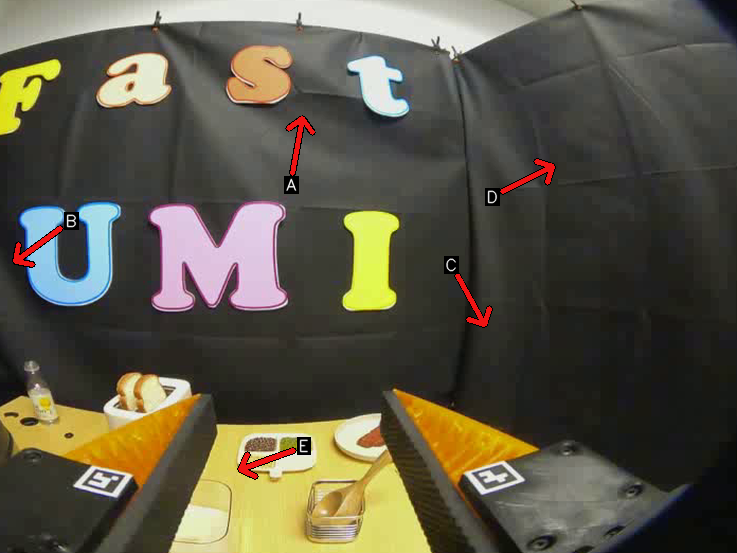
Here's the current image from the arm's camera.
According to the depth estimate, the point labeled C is 1.08 meters from the camera.
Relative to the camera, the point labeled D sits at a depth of 0.94 meters.
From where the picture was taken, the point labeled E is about 0.54 meters away.
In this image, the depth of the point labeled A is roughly 0.89 meters.
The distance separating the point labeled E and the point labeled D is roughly 1.24 meters.
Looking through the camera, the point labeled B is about 0.54 meters away.
